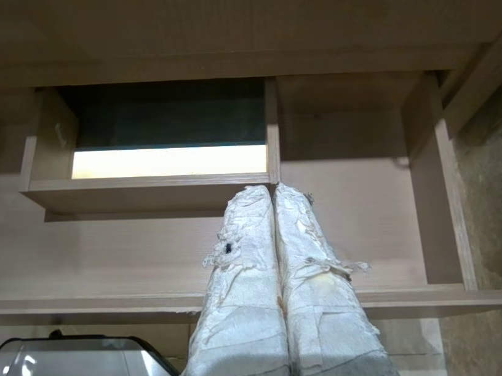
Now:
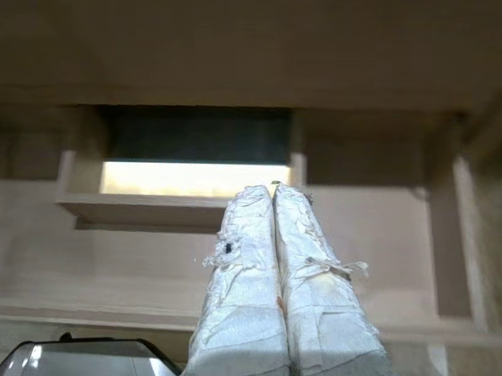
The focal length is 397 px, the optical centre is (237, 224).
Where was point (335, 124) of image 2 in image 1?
[311, 95]
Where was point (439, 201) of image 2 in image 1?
[422, 169]
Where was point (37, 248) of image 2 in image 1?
[6, 244]
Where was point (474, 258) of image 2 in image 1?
[461, 221]
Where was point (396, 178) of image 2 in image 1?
[377, 148]
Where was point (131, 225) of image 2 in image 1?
[104, 214]
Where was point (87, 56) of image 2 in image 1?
[37, 27]
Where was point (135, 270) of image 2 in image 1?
[111, 260]
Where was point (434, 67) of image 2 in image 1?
[407, 20]
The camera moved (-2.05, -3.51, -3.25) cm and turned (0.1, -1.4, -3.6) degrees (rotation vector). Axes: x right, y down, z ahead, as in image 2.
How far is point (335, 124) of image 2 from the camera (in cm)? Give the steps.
In image 1: (311, 95)
Lens distortion: small
Corrected for the turn = (311, 95) rotated by (-0.1, 1.4, 3.6) degrees = (329, 100)
Shift in y = 100 - 124 = -24 px
Pixels from centre = 100 - 224 = -124 px
Depth = (focal length * move down - pixels from centre * move ahead) / shift = (397 * (-3.51) - (-124) * (-3.25)) / (-24) = (-1393.47 - 403) / (-24) = -1796.47 / (-24) = 74.9 cm
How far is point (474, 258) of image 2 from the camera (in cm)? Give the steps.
In image 1: (461, 221)
Lens distortion: small
Corrected for the turn = (461, 221) rotated by (-0.1, 1.4, 3.6) degrees = (474, 236)
Shift in y = 236 - 258 = -22 px
Pixels from centre = 236 - 224 = 12 px
Depth = (focal length * move down - pixels from centre * move ahead) / shift = (397 * (-3.51) - 12 * (-3.25)) / (-22) = (-1393.47 - (-39)) / (-22) = -1354.47 / (-22) = 61.6 cm
